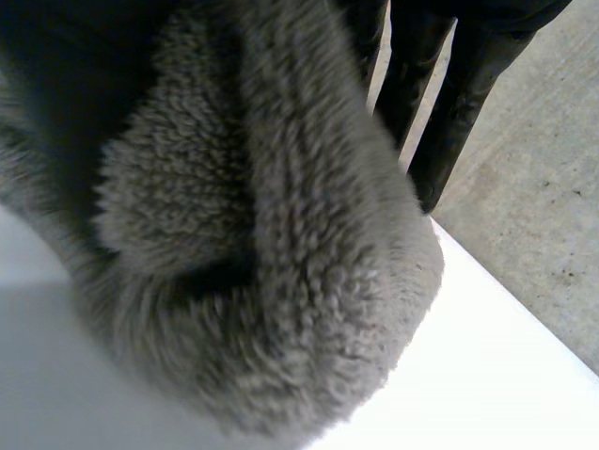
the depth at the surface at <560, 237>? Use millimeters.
About 539 mm.
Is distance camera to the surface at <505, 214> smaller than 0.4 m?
no
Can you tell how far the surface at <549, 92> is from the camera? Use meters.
Approximately 0.55 m.
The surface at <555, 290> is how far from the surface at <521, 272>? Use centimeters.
Close to 5 cm.
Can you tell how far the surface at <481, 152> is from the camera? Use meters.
Around 0.60 m.
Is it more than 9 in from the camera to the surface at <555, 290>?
yes
